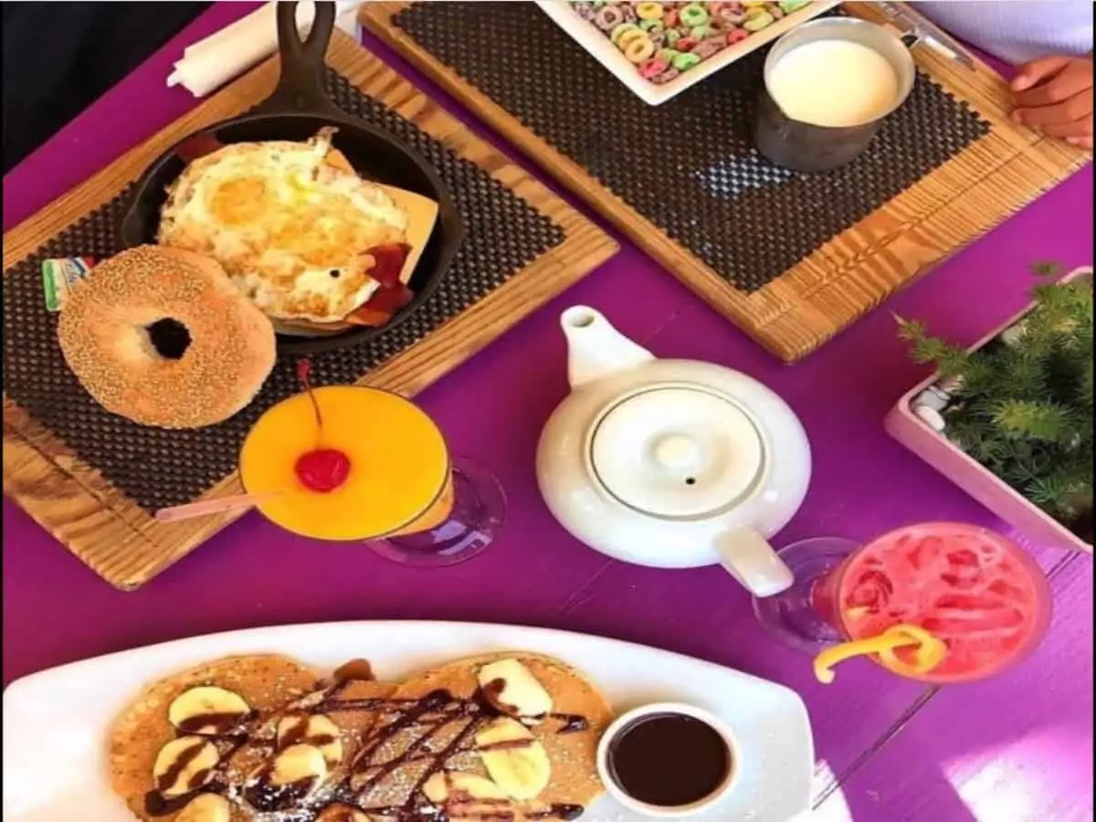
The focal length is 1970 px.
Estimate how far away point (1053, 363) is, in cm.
94.3
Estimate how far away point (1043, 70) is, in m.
1.121
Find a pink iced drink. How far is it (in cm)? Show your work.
Position in the image: (944, 595)
Edge pixels: (827, 580), (1050, 610)
Size in pixels = sqrt((1050 - 827)^2 + (610 - 580)^2) = 225 px
Actual size: about 10.7 cm
Distance = focal length * actual size / size in pixels = 1970 * 10.7 / 225 = 93.7 cm
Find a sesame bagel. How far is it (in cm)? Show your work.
Position in the image: (164, 338)
Edge pixels: (64, 307), (268, 373)
Size in pixels = sqrt((268 - 64)^2 + (373 - 307)^2) = 214 px
Actual size: about 10.9 cm
Distance = focal length * actual size / size in pixels = 1970 * 10.9 / 214 = 100.3 cm
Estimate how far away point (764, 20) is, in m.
1.101
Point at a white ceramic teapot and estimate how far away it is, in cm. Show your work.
Position in the image: (670, 459)
Edge pixels: (568, 376), (791, 577)
Size in pixels = sqrt((791 - 568)^2 + (577 - 376)^2) = 300 px
Actual size: about 14.9 cm
Distance = focal length * actual size / size in pixels = 1970 * 14.9 / 300 = 97.8 cm
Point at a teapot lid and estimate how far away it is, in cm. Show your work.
Position in the image: (678, 453)
Edge pixels: (590, 446), (765, 457)
Size in pixels = sqrt((765 - 590)^2 + (457 - 446)^2) = 175 px
Actual size: about 8.7 cm
Distance = focal length * actual size / size in pixels = 1970 * 8.7 / 175 = 97.9 cm
